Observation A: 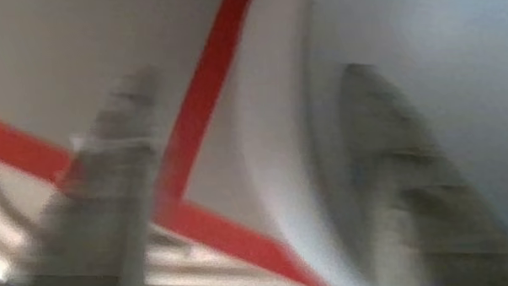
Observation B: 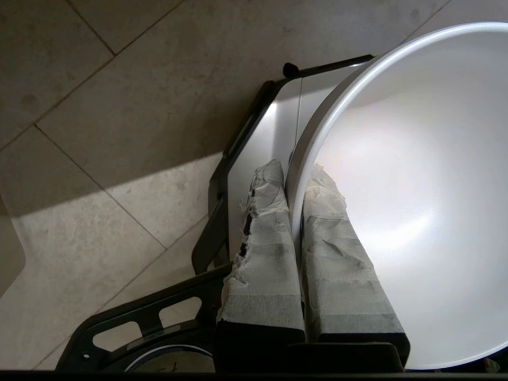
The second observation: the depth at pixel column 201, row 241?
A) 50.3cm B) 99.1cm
A

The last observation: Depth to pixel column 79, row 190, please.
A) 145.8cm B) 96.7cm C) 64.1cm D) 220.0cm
C

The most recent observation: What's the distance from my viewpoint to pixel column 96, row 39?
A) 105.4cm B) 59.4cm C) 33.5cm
B

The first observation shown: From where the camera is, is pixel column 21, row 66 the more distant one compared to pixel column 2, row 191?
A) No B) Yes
A

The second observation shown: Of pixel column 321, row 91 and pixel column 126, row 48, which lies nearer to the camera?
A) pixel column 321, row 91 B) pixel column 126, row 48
A

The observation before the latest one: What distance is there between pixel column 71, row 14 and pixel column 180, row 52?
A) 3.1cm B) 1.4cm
A

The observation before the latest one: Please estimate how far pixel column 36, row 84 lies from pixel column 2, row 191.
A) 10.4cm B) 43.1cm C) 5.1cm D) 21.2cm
A

